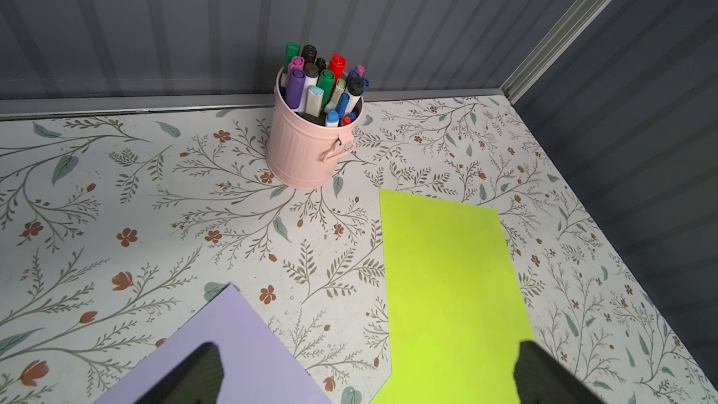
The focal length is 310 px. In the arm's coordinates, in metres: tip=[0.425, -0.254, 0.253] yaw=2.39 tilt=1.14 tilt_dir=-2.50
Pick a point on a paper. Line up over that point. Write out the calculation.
Paper: pixel (459, 324)
Spot straight below the gripper: (271, 401)
Offset right in the picture ≈ 0.213 m
Offset up in the picture ≈ 0.077 m
Picture right, in the arm's axes = (cos(yaw), sin(yaw)) = (cos(2.39), sin(2.39)) = (-0.731, 0.683)
Picture up, in the arm's axes = (-sin(yaw), cos(yaw)) = (-0.683, -0.731)
Move = offset right × picture right + offset up × picture up = 0.213 × (-0.731, 0.683) + 0.077 × (-0.683, -0.731) = (-0.208, 0.089) m
Goal = tip + move = (0.425, -0.254) + (-0.208, 0.089) = (0.217, -0.165) m
Distance to move = √((-0.208)² + 0.089²) = 0.226 m
Lined up to begin with (within 0.02 m)? 0.226 ≥ 0.02, so no
